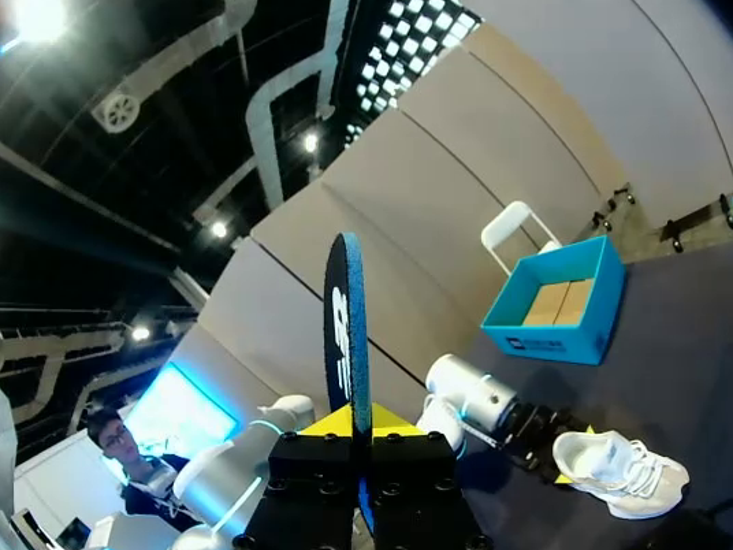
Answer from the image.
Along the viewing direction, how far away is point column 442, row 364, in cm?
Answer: 56.9 cm
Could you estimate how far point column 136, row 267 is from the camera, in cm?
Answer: 422.0 cm
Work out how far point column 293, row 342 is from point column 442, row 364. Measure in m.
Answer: 1.381 m
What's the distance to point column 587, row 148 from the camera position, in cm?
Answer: 171.7 cm
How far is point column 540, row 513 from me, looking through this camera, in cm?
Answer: 32.3 cm
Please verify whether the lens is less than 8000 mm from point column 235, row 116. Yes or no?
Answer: yes
